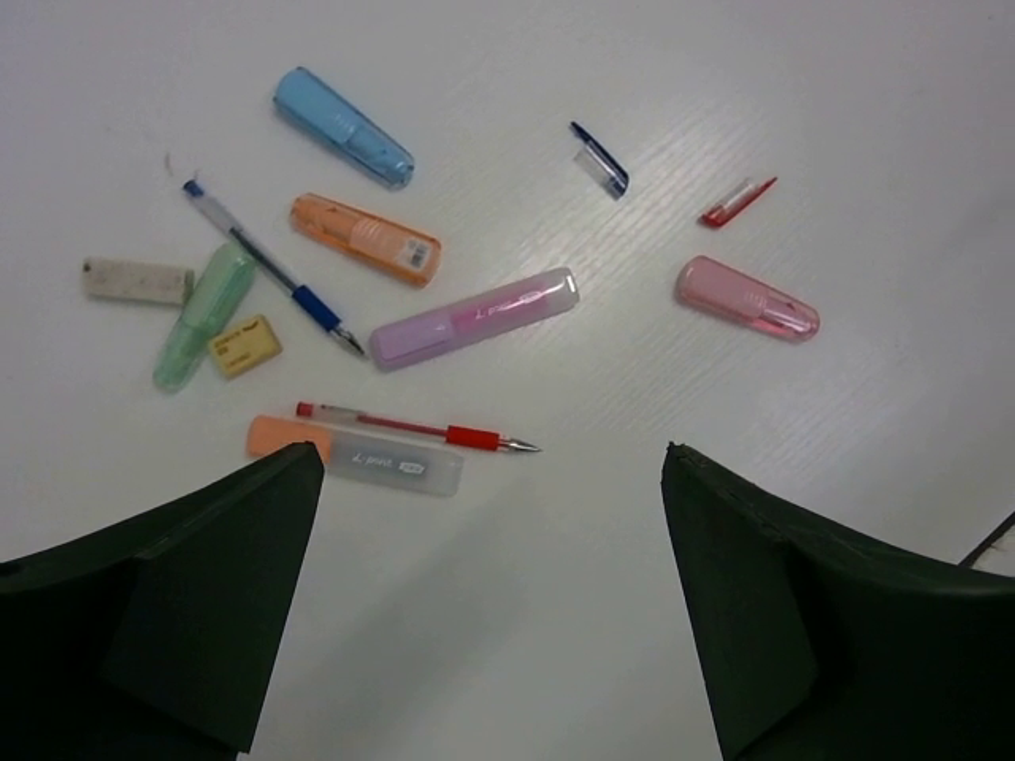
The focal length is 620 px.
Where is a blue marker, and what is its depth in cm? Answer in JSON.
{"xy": [210, 206], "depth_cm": 34.0}
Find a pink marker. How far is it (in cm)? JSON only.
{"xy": [432, 333], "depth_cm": 33.7}
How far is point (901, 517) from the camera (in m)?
0.37
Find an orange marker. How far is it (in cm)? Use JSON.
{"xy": [371, 238], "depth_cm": 33.8}
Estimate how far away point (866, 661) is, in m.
0.06
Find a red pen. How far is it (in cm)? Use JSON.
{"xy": [340, 416], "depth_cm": 34.4}
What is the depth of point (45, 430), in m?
0.34
